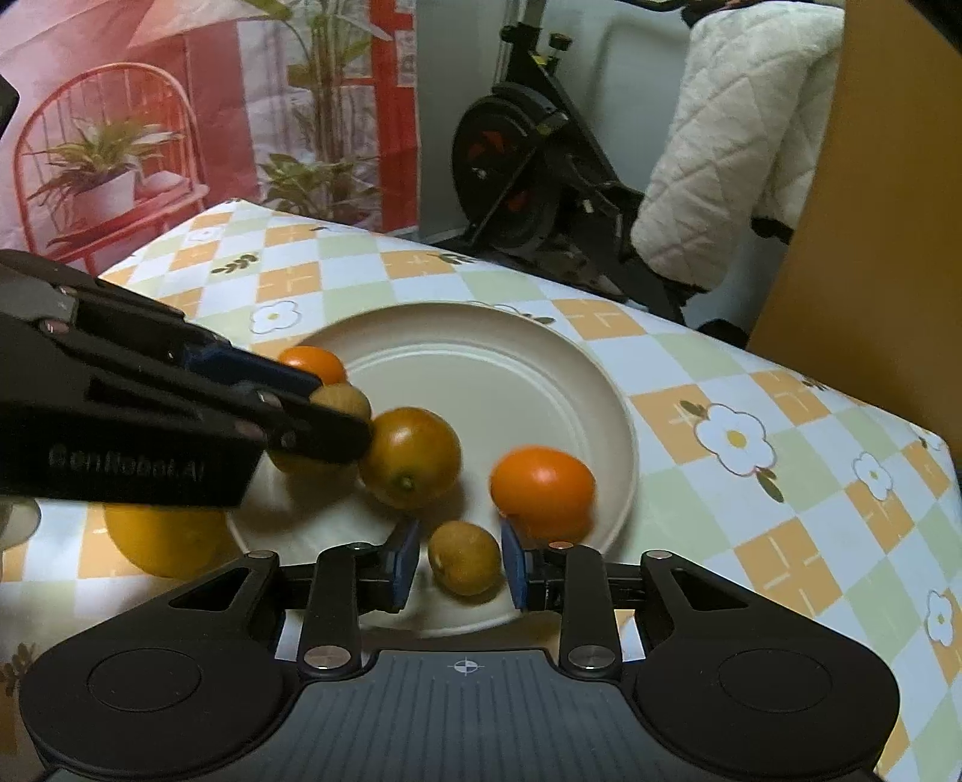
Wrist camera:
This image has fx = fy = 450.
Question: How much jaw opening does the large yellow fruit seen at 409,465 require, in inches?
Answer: 1.4 inches

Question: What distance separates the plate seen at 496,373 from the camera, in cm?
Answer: 25.4 centimetres

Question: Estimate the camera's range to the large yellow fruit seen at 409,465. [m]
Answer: 0.163 metres

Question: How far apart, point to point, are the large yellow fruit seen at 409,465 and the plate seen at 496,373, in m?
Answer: 0.108 metres

